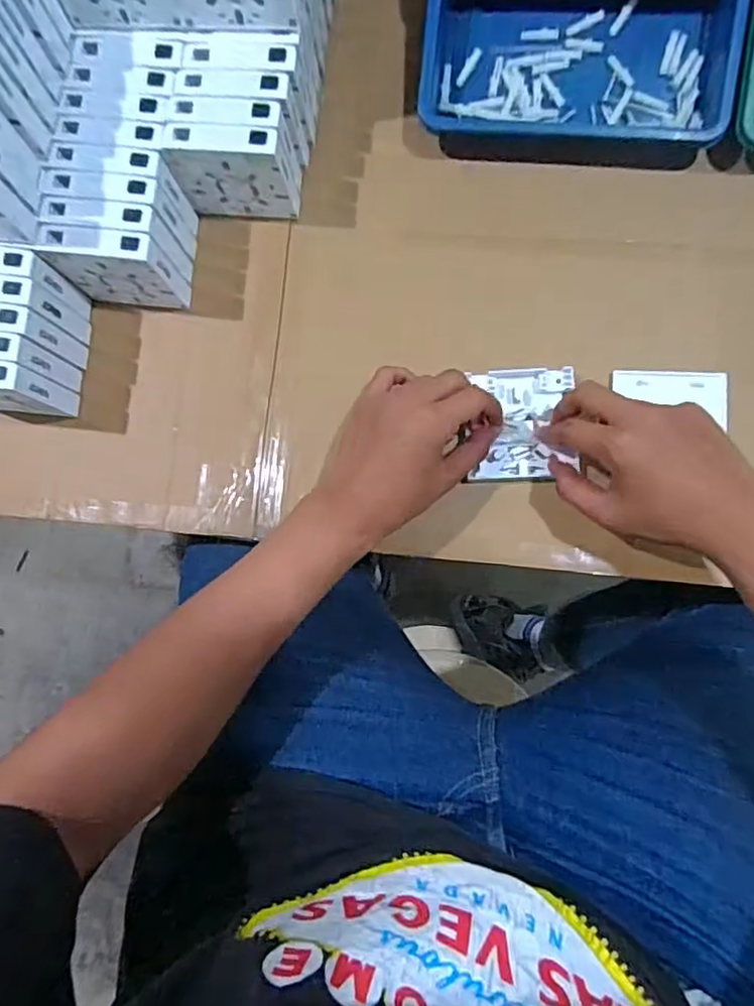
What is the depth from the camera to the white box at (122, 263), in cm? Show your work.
Opposite edges: (41, 257), (183, 275)
Real size across the line of sight ≈ 11.3 cm
Size in pixels = √((183 − 41)² + (275 − 257)²) = 143 px
Focal length ≈ 620 px
Distance from the camera = focal length × real size / size in pixels = 620 × 11.3 / 143 = 49.0 cm
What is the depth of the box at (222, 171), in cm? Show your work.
Opposite edges: (168, 166), (299, 175)
Real size across the line of sight ≈ 10.5 cm
Size in pixels = √((299 − 168)² + (175 − 166)²) = 131 px
Distance from the camera = focal length × real size / size in pixels = 620 × 10.5 / 131 = 49.7 cm
